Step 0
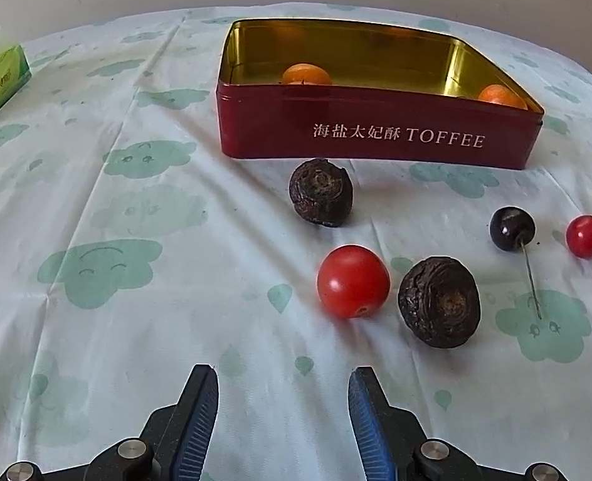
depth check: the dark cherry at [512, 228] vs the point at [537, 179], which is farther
point at [537, 179]
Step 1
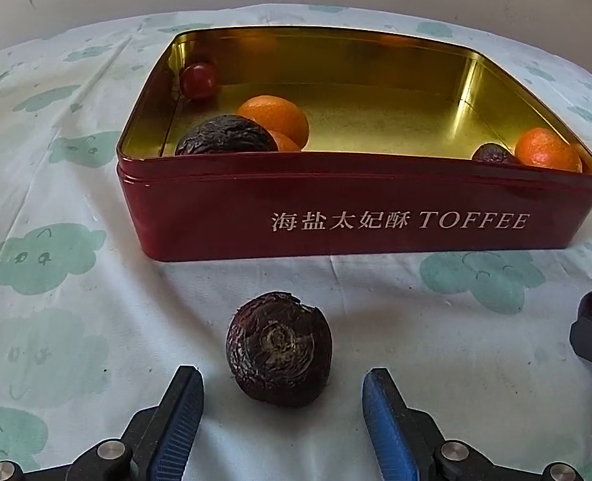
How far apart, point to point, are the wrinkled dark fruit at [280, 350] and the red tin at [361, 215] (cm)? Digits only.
6.6
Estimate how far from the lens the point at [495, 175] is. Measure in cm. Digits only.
14.3
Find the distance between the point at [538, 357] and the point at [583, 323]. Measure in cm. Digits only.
2.7
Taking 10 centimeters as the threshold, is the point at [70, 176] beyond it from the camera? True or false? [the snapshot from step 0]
True
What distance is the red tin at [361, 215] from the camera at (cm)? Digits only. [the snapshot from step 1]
15.2
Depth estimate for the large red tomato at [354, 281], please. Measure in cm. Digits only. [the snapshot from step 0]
15.3
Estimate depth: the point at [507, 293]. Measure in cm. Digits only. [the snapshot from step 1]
15.8
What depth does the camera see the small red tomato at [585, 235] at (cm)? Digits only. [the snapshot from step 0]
19.1
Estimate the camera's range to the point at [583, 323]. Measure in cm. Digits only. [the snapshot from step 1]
13.3
